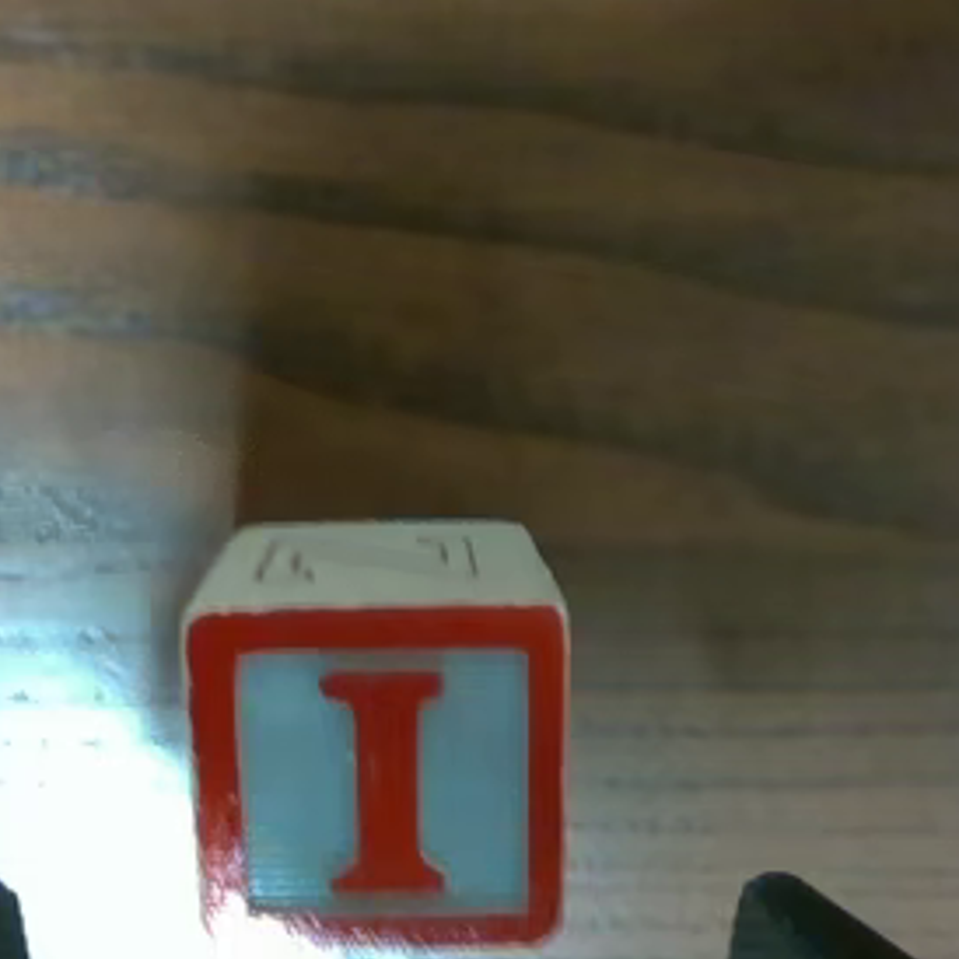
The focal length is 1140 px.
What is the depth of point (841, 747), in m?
0.120
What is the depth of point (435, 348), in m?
0.112
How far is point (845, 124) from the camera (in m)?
0.107
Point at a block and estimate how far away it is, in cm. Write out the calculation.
Position in the image: (379, 628)
Edge pixels: (194, 733), (565, 733)
Size in pixels = 565 - 194 = 371 px
Actual size: about 2.9 cm
Distance = focal length * actual size / size in pixels = 1140 * 2.9 / 371 = 8.9 cm
